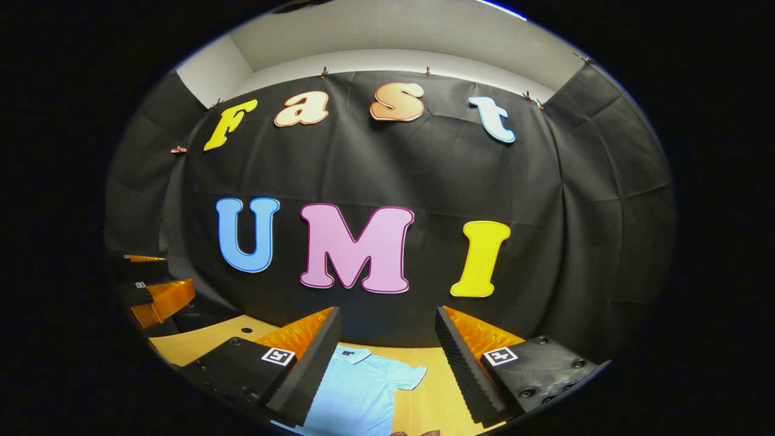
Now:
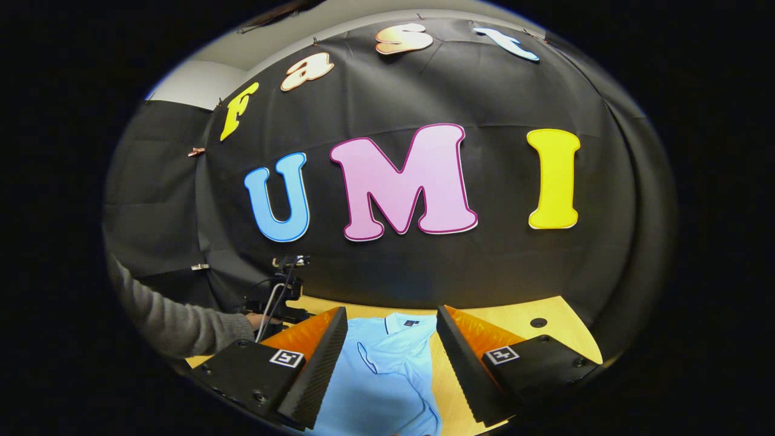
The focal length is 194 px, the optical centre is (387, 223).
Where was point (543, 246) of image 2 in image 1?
[461, 308]
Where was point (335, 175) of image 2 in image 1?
[301, 230]
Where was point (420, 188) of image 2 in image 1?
[368, 257]
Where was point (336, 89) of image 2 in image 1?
[322, 144]
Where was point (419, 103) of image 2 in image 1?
[385, 182]
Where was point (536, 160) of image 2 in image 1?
[466, 246]
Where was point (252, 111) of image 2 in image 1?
[241, 133]
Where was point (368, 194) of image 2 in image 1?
[326, 253]
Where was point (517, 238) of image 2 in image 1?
[440, 301]
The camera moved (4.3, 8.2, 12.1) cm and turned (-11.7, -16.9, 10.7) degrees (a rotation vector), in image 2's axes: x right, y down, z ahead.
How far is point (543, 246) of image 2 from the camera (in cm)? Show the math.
Same point in image 1: (461, 308)
Lens distortion: too large to triangulate
Estimated depth: about 40.3 cm
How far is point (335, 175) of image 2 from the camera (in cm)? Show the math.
Same point in image 1: (301, 230)
Lens distortion: too large to triangulate
Estimated depth: about 50.5 cm
